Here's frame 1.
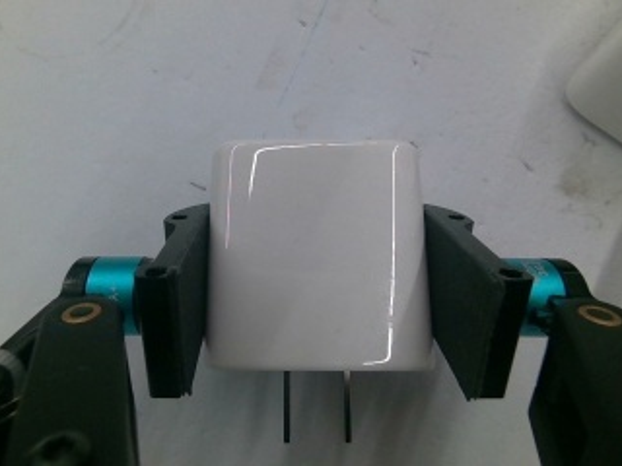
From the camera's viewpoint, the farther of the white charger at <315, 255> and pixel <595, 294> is pixel <595, 294>.
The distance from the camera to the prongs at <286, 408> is 9.4 centimeters.
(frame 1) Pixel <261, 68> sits 13.5 centimeters from the camera.
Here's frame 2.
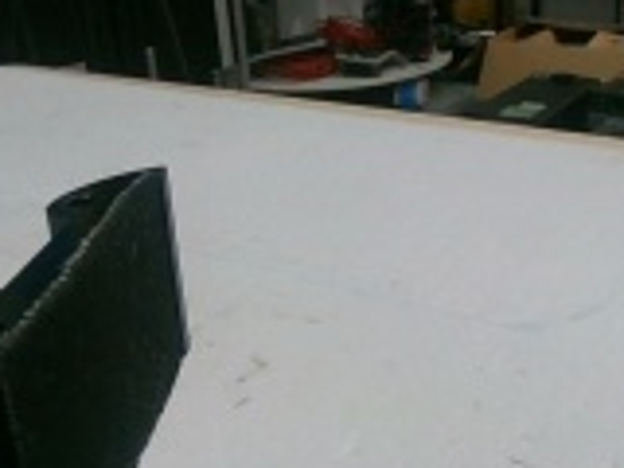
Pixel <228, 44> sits 283.5 centimeters from the camera.
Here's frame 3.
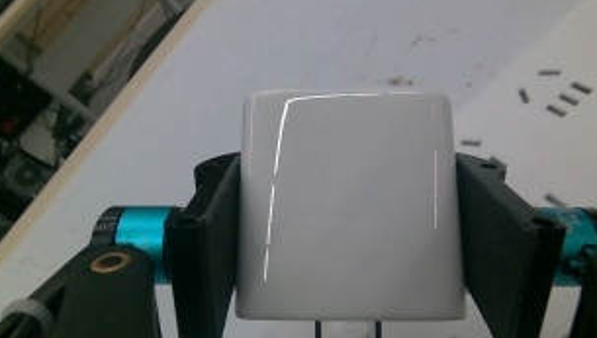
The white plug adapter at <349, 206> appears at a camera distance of 7.9 centimeters.
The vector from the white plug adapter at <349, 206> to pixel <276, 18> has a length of 30.8 centimeters.
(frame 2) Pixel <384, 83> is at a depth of 306.5 centimeters.
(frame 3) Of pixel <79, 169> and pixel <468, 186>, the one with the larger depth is pixel <79, 169>.
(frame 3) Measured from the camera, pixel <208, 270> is 6.7 centimeters away.
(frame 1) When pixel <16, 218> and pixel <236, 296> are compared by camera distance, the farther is pixel <16, 218>.
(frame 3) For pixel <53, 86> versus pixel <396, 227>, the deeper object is pixel <53, 86>.
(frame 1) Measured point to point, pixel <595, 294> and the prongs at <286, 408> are 8.9 centimeters apart.
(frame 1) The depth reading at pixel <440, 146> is 12.9 centimeters.
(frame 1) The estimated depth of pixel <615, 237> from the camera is 12.3 centimeters.
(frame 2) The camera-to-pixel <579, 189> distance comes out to 39.2 centimeters.
